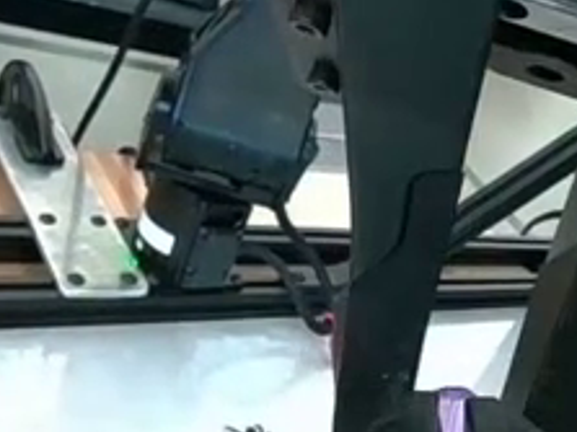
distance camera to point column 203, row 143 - 43.2 cm
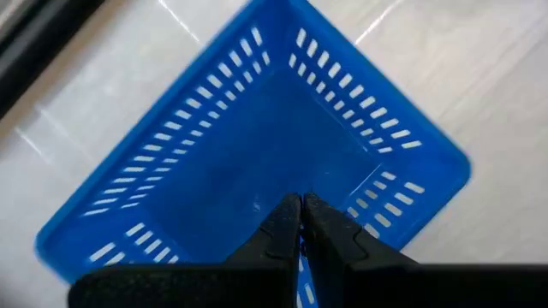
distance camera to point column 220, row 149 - 16.6 cm
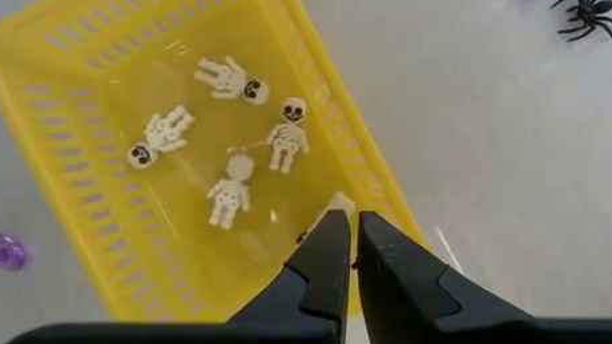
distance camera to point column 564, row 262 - 20.7 cm
